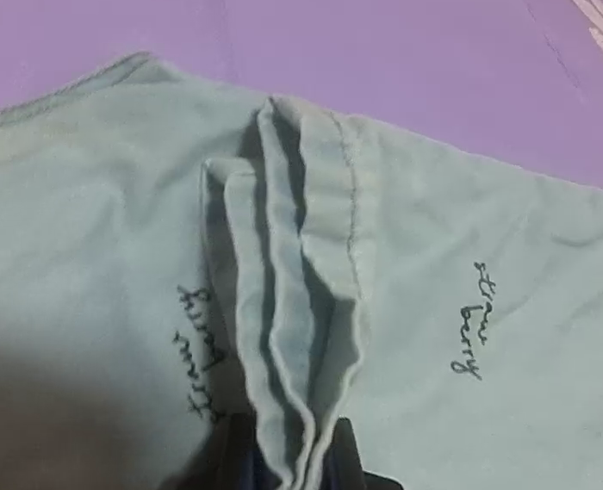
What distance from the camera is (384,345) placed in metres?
0.131

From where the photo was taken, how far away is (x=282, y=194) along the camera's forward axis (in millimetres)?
123

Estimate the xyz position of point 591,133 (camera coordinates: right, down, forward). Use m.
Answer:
(0.184, -0.075, 0.297)

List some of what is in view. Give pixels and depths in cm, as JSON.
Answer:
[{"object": "purple flowered bed sheet", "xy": [29, 25], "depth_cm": 14.2}]

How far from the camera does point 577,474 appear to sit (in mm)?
145

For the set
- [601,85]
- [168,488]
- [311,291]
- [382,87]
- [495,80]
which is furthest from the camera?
[601,85]

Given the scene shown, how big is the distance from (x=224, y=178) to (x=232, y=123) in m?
0.017

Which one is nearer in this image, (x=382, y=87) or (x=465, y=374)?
(x=465, y=374)

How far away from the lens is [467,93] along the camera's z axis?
0.776 ft

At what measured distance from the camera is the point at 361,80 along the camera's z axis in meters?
0.199

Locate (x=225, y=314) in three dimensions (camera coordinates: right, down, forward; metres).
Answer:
(-0.016, 0.015, 0.112)

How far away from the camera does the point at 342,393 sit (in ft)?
0.342

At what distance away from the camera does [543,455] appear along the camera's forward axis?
0.466 feet

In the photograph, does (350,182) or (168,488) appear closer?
(168,488)

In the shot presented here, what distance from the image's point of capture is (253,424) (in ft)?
0.335

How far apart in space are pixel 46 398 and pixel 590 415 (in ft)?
0.553

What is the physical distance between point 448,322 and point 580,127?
221 millimetres
